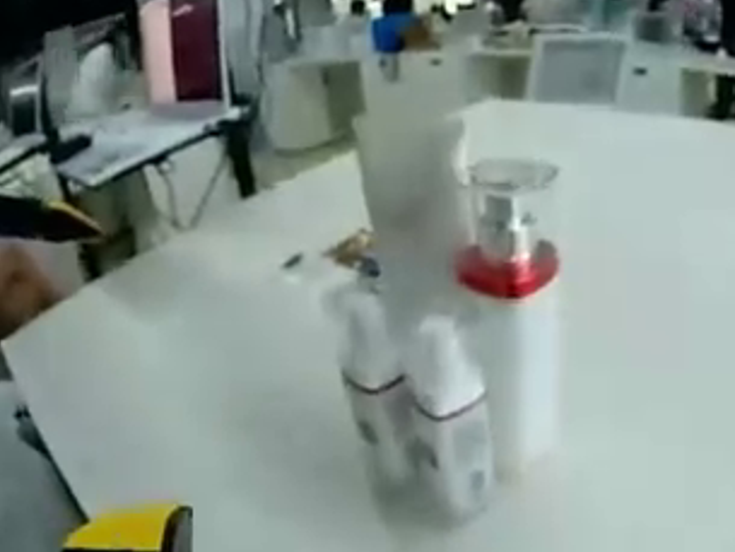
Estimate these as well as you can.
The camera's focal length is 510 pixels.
[INFO] depth of pixel 622,331: 13.7 inches.
[INFO] the tall tube located at 406,179 depth: 8.9 inches.
[INFO] the red collar located at 509,273 camera distance: 7.9 inches.
[INFO] nearer the camera, pixel 104,181 or pixel 543,384: Pixel 543,384.
[INFO] pixel 369,524 depth from viewpoint: 9.8 inches.
[INFO] farther from lens, pixel 302,141 or pixel 360,492: Pixel 302,141.
